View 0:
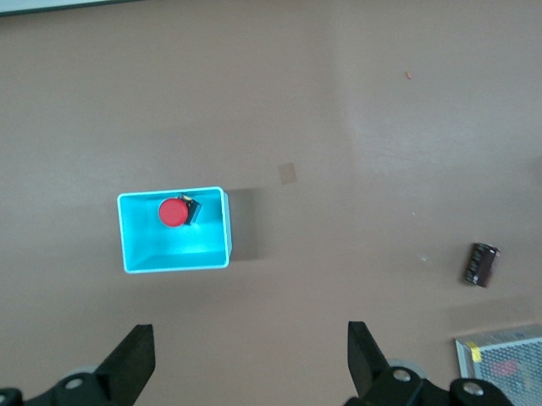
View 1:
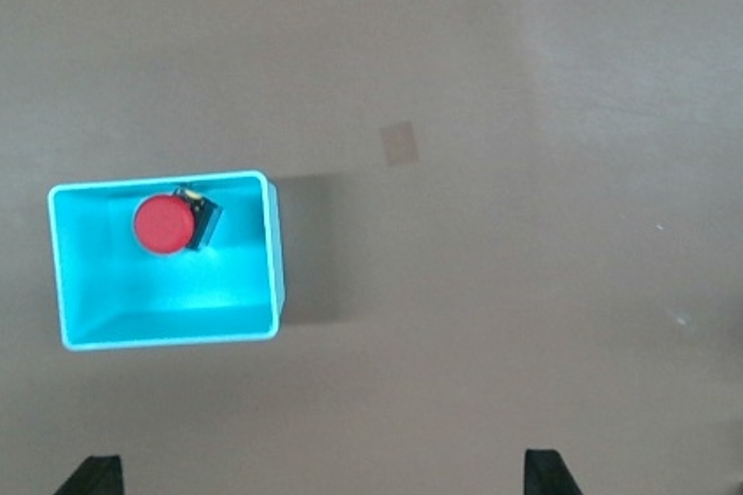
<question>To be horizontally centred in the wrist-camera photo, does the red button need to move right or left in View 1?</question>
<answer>Right</answer>
